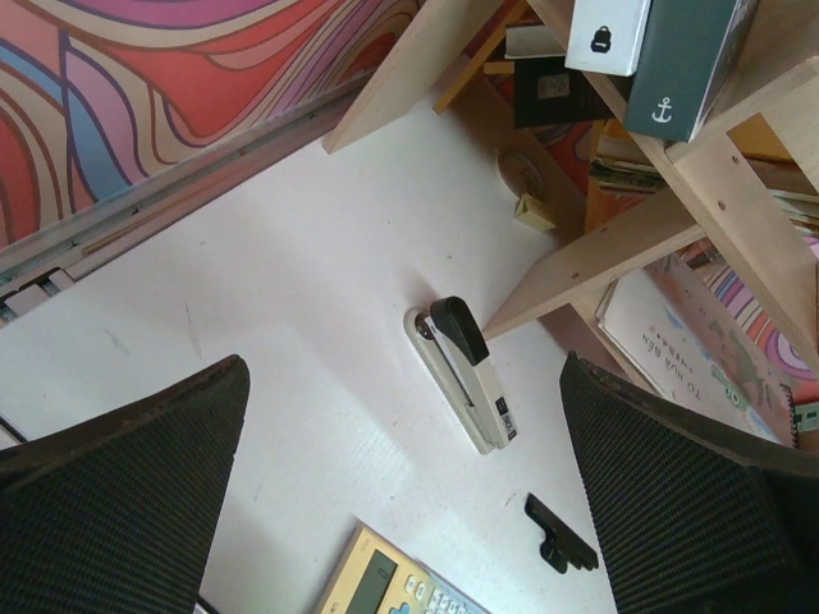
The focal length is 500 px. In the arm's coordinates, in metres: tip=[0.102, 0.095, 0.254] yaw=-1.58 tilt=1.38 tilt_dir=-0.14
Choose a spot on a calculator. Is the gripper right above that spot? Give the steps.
Calculator: at (385, 587)
Where the gripper would land: (199, 473)
Error right in the image ≈ 0.138 m
Error up in the image ≈ -0.071 m
Image right, in the arm's axes = (cos(yaw), sin(yaw)) = (cos(-1.58), sin(-1.58)) = (-0.009, -1.000)
Image up, in the arm's axes = (-sin(yaw), cos(yaw)) = (1.000, -0.009)
Move = error right × image right + error up × image up = 0.138 × (-0.009, -1.000) + (-0.071) × (1.000, -0.009) = (-0.072, -0.137) m
New position = tip + move = (0.102, 0.095) + (-0.072, -0.137) = (0.030, -0.042) m
Length of the move = √((-0.072)² + (-0.137)²) = 0.155 m
Lined up (within 0.02 m)? 0.155 ≥ 0.02, so no
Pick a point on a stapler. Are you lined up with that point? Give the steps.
Stapler: at (463, 371)
Where the gripper would land: (199, 473)
Error right in the image ≈ 0.202 m
Error up in the image ≈ 0.099 m
Image right, in the arm's axes = (cos(yaw), sin(yaw)) = (cos(-1.58), sin(-1.58)) = (-0.009, -1.000)
Image up, in the arm's axes = (-sin(yaw), cos(yaw)) = (1.000, -0.009)
Move = error right × image right + error up × image up = 0.202 × (-0.009, -1.000) + 0.099 × (1.000, -0.009) = (0.097, -0.203) m
New position = tip + move = (0.102, 0.095) + (0.097, -0.203) = (0.199, -0.108) m
Length of the move = √(0.097² + (-0.203)²) = 0.225 m
Lined up (within 0.02 m)? 0.225 ≥ 0.02, so no
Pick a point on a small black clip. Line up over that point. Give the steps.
Small black clip: at (559, 532)
Where the gripper would land: (199, 473)
Error right in the image ≈ 0.336 m
Error up in the image ≈ -0.030 m
Image right, in the arm's axes = (cos(yaw), sin(yaw)) = (cos(-1.58), sin(-1.58)) = (-0.009, -1.000)
Image up, in the arm's axes = (-sin(yaw), cos(yaw)) = (1.000, -0.009)
Move = error right × image right + error up × image up = 0.336 × (-0.009, -1.000) + (-0.030) × (1.000, -0.009) = (-0.033, -0.336) m
New position = tip + move = (0.102, 0.095) + (-0.033, -0.336) = (0.069, -0.241) m
Length of the move = √((-0.033)² + (-0.336)²) = 0.338 m
Lined up before the move (within 0.02 m)? 0.338 ≥ 0.02, so no
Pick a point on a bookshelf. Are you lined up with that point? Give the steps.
Bookshelf: at (602, 244)
Where the gripper would land: (199, 473)
Error right in the image ≈ 0.304 m
Error up in the image ≈ 0.220 m
Image right, in the arm's axes = (cos(yaw), sin(yaw)) = (cos(-1.58), sin(-1.58)) = (-0.009, -1.000)
Image up, in the arm's axes = (-sin(yaw), cos(yaw)) = (1.000, -0.009)
Move = error right × image right + error up × image up = 0.304 × (-0.009, -1.000) + 0.220 × (1.000, -0.009) = (0.217, -0.306) m
New position = tip + move = (0.102, 0.095) + (0.217, -0.306) = (0.319, -0.211) m
Length of the move = √(0.217² + (-0.306)²) = 0.375 m
Lined up (within 0.02 m)? 0.375 ≥ 0.02, so no
